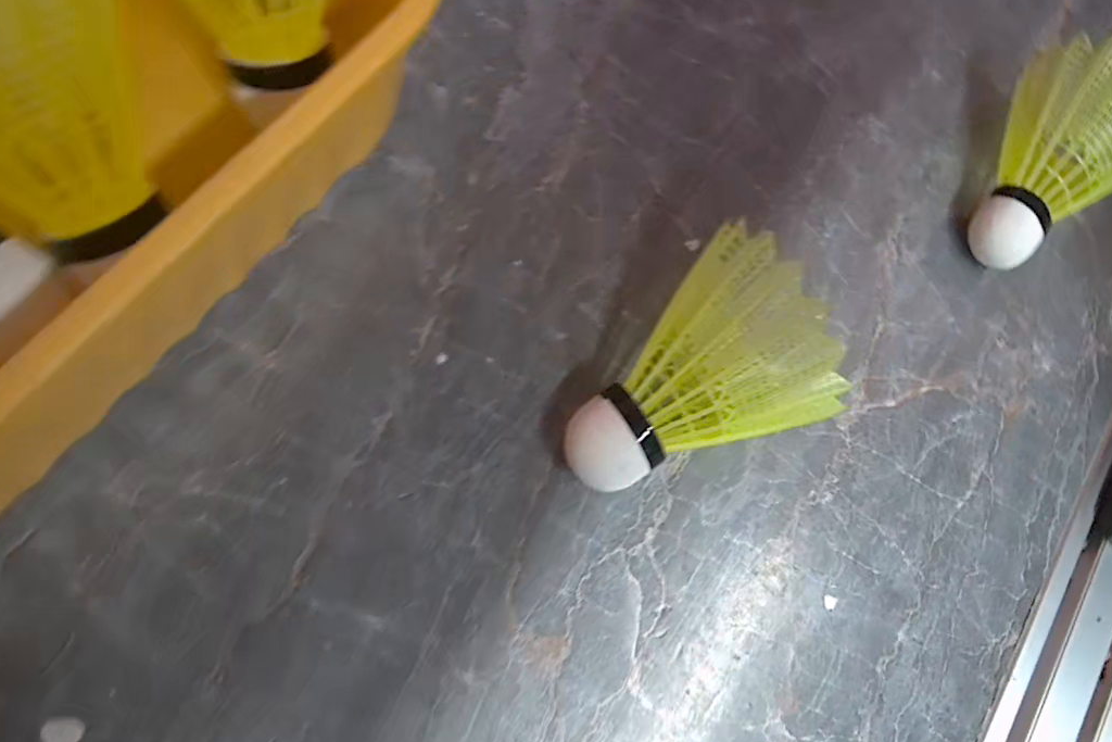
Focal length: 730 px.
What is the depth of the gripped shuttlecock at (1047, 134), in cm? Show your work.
True size ≈ 5.4 cm
Edge pixels: (1015, 91), (1097, 200)
Size in pixels = √((1097 - 1015)² + (200 - 91)²) = 136 px
Depth = focal length · true size / size in pixels = 730 · 5.4 / 136 = 29.0 cm
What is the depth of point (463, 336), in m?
0.221
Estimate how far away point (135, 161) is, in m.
0.163
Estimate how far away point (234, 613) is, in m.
0.188
